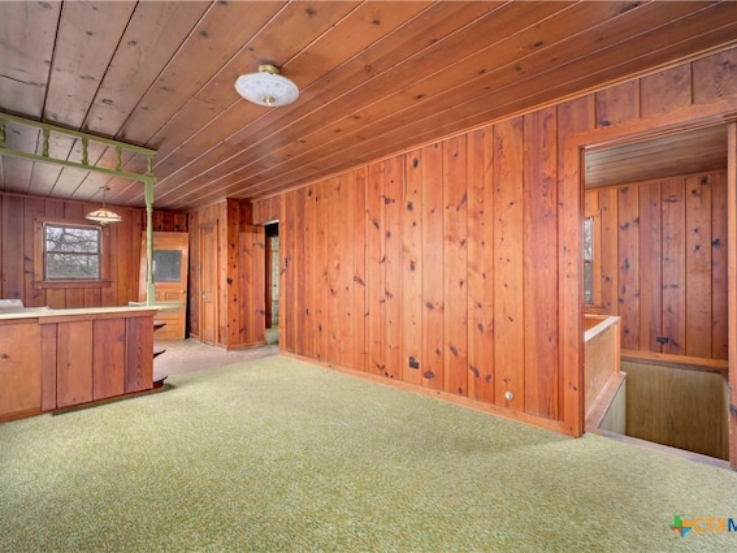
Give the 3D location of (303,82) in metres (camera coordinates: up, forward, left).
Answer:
(1.20, 2.20, 0.40)

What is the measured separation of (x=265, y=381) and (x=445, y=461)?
87.7 inches

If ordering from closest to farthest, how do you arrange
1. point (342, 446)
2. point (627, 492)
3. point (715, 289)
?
point (627, 492)
point (342, 446)
point (715, 289)

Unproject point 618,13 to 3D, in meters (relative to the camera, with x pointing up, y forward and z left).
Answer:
(1.20, 1.64, -1.14)

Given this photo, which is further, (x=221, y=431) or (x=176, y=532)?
(x=221, y=431)

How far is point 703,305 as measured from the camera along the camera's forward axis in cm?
419

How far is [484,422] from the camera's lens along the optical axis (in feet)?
8.91

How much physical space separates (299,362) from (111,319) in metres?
2.17

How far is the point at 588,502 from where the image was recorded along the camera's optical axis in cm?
174

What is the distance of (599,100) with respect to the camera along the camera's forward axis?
2358mm

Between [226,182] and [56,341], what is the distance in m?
2.59

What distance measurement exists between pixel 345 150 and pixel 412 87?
4.16 feet

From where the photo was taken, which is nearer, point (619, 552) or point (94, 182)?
point (619, 552)

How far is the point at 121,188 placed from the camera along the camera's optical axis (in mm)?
5054

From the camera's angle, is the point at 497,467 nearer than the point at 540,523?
No

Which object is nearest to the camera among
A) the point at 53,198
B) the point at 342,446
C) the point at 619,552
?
the point at 619,552

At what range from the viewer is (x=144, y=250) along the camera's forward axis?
6.40 meters

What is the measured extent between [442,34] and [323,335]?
3.45 meters

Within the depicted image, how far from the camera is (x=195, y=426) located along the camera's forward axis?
2.59 metres

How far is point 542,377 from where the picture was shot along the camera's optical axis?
2.63m

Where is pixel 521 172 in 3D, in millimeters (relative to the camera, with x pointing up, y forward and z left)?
(788, 2707, -1160)

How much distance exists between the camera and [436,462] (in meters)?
2.12

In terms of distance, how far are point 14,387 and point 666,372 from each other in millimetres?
6591
